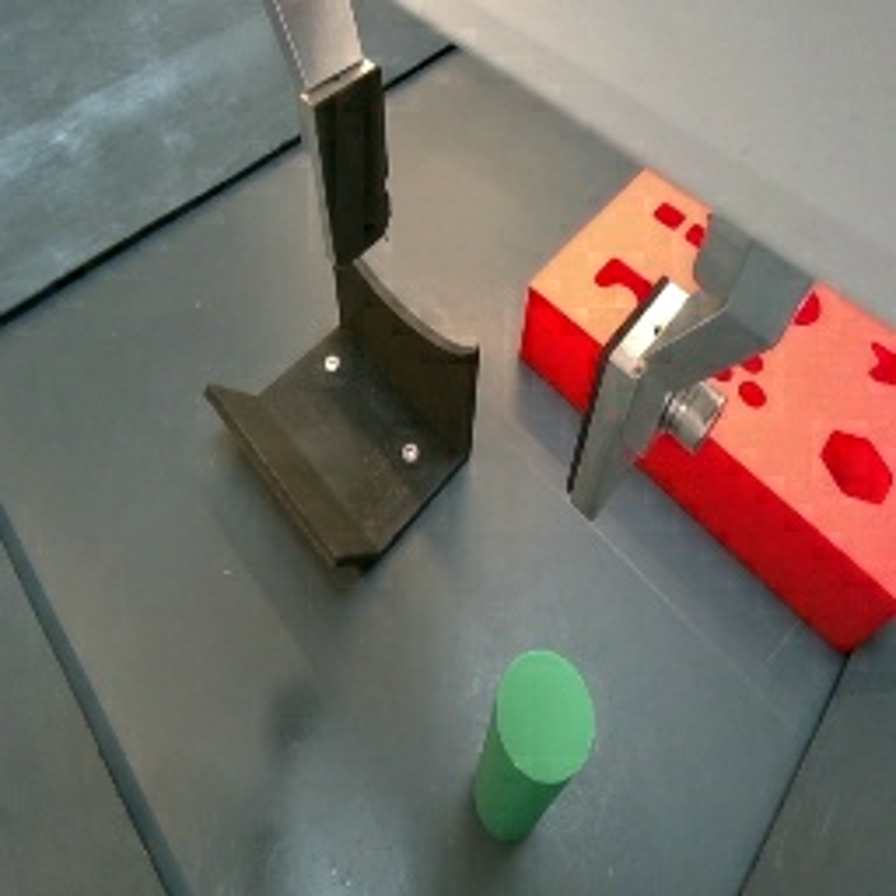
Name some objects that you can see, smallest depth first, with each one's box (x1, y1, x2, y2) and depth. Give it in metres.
green cylinder: [472, 651, 595, 840], 0.177 m
red shape sorter box: [522, 172, 896, 651], 0.283 m
black plastic holder: [206, 262, 480, 567], 0.347 m

